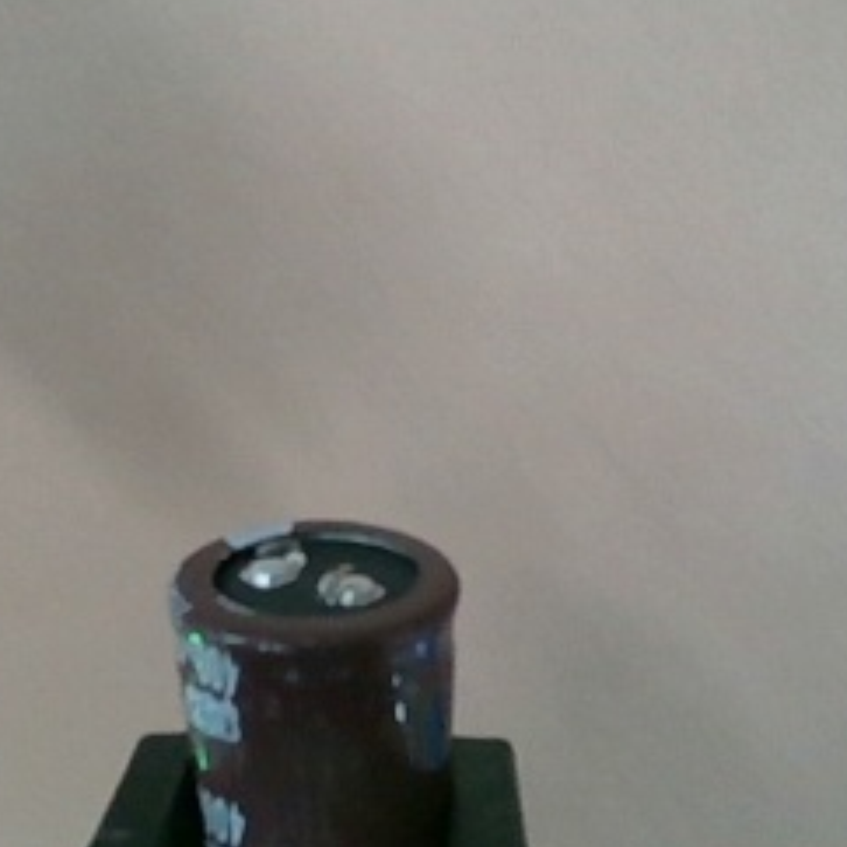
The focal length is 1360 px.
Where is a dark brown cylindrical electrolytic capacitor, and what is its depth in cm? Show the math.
Location: (313, 624)
Opposite edges: (208, 838), (446, 838)
Apparent size = 446 - 208 = 238 px
True size ~ 2.4 cm
Distance = focal length * true size / apparent size = 1360 * 2.4 / 238 = 13.7 cm
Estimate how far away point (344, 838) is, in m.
0.133
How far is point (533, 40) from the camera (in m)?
0.229
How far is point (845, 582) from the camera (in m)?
0.244
